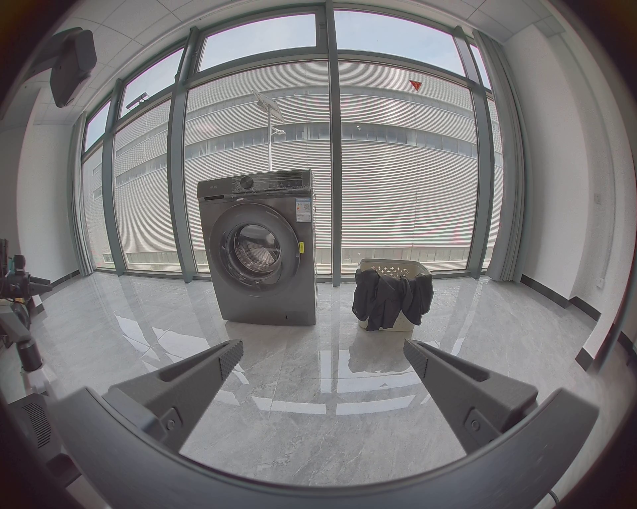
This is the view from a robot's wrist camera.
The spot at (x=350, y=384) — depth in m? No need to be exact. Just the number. 0.60
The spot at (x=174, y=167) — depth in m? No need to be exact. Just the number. 1.18
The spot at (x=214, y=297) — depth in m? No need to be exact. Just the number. 1.25
